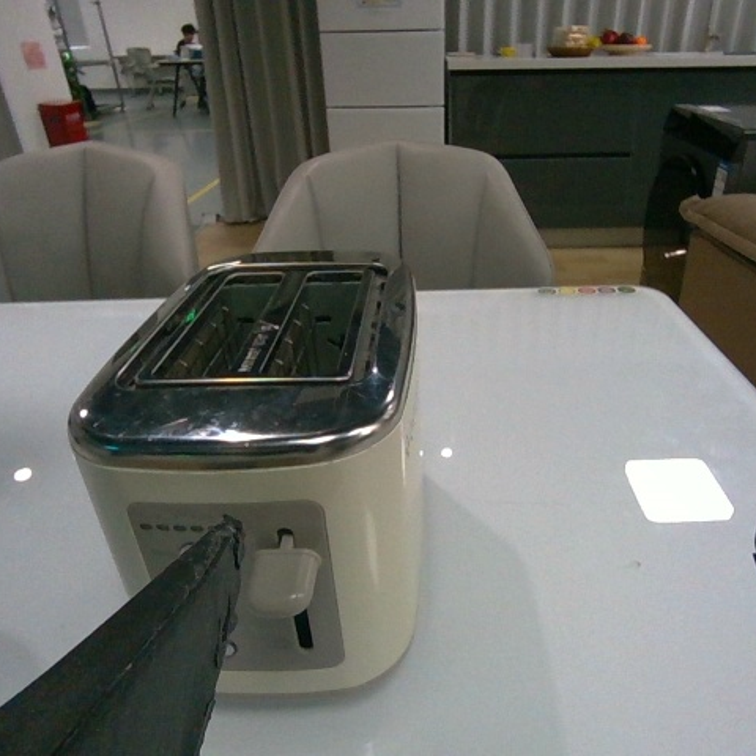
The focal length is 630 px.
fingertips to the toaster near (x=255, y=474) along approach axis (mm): 127
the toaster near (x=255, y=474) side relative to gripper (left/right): left
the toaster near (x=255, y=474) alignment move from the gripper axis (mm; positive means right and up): [-77, -90]
